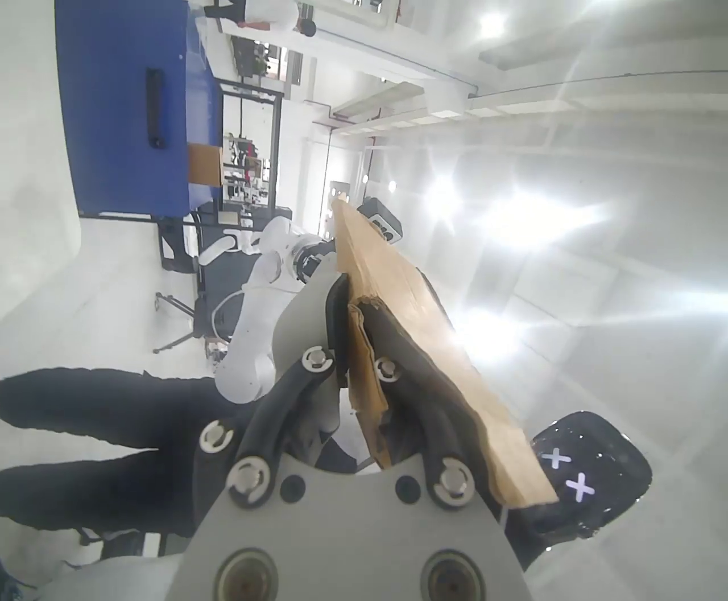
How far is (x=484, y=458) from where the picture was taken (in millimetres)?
67

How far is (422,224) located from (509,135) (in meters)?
2.483

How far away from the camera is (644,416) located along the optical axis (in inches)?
123.09

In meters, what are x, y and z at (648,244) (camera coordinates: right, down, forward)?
(4.013, -0.754, 3.404)

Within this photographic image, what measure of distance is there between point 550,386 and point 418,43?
6514 mm

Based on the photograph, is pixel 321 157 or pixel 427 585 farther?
pixel 321 157

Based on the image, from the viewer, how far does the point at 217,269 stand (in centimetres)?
388.9

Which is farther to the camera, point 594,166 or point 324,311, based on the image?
point 594,166

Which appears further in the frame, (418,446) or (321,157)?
(321,157)

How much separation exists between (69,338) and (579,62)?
22.813ft

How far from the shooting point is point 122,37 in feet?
1.385

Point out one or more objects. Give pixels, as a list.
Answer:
- cardboard (398, 296)

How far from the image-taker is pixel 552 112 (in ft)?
14.743

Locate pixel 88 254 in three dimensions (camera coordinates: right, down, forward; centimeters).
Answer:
(-162.2, -27.6, 156.9)

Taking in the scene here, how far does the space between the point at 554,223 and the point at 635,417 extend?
10.298ft

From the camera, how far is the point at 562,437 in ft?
1.437

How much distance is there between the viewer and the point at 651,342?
3.221 meters

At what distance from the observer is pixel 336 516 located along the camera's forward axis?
55mm
